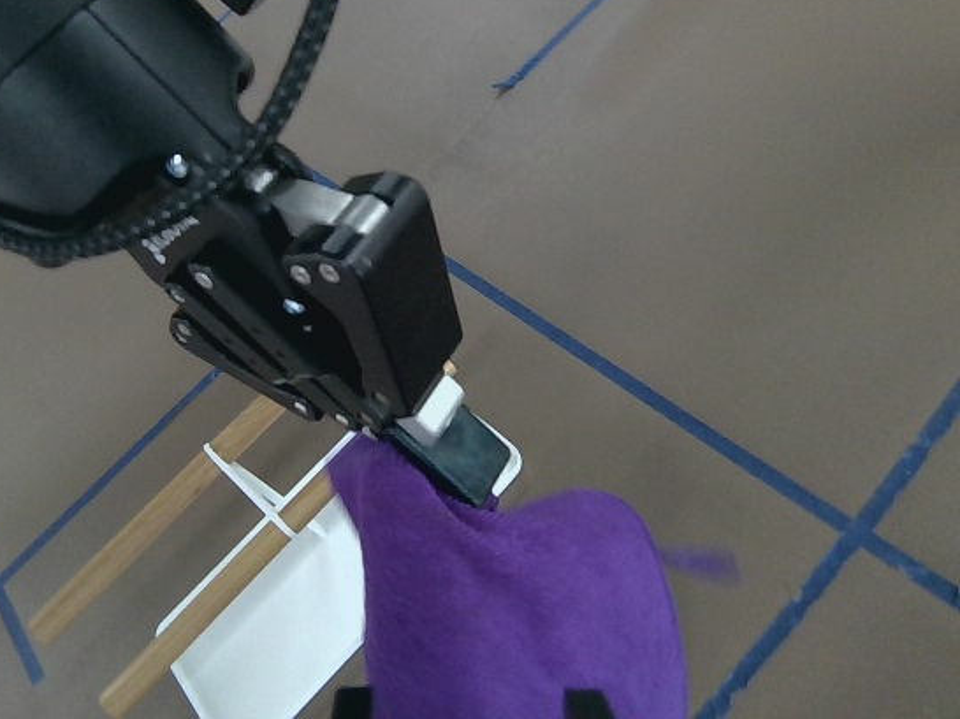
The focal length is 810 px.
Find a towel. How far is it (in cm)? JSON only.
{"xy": [500, 612], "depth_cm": 16.3}
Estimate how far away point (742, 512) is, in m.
0.437
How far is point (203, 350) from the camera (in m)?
0.227
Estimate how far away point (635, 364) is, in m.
0.508
